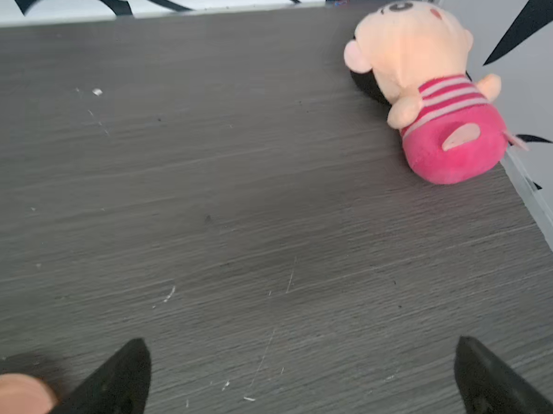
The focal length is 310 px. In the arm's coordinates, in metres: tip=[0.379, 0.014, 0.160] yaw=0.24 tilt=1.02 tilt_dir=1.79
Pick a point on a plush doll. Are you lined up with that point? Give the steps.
Plush doll: at (410, 44)
Spot straight below the gripper: (293, 367)
Error right in the picture ≈ 0.099 m
Error up in the picture ≈ 0.231 m
Picture right, in the arm's axes = (cos(yaw), sin(yaw)) = (cos(0.24), sin(0.24)) = (0.971, 0.238)
Picture up, in the arm's axes = (-sin(yaw), cos(yaw)) = (-0.238, 0.971)
Move = error right × picture right + error up × picture up = 0.099 × (0.971, 0.238) + 0.231 × (-0.238, 0.971) = (0.041, 0.248) m
Goal = tip + move = (0.379, 0.014) + (0.041, 0.248) = (0.420, 0.262) m
Length of the move = √(0.041² + 0.248²) = 0.251 m
Lined up (within 0.02 m)? 0.251 ≥ 0.02, so no
